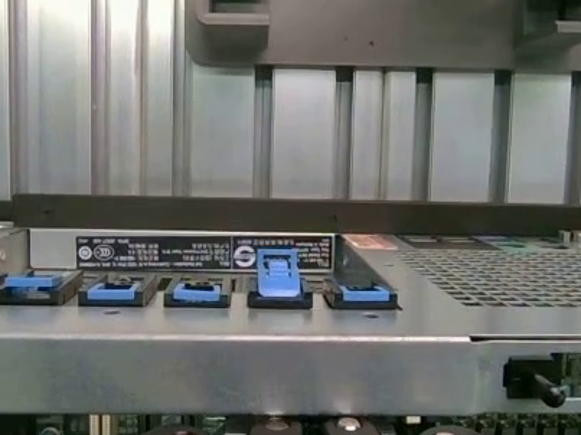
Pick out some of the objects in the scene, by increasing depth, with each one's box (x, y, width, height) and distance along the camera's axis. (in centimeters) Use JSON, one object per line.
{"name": "blue black latch", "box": [78, 275, 79, 32], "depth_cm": 13.7}
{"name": "blue black latch", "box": [164, 278, 67, 30], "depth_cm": 13.7}
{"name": "blue black latch", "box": [323, 278, 75, 32], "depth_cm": 13.8}
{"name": "blue black latch", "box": [248, 249, 65, 61], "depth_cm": 14.5}

